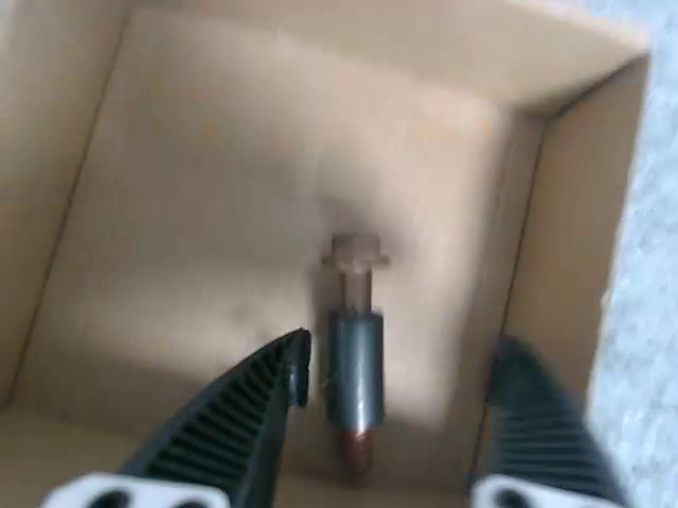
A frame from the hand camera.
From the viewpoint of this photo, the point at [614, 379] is 168 millimetres away.
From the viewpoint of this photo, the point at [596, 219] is 134 millimetres away.
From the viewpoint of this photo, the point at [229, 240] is 154 millimetres away.
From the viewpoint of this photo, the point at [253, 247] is 155 millimetres away.
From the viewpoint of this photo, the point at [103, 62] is 151 millimetres away.
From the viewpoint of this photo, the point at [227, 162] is 156 millimetres away.
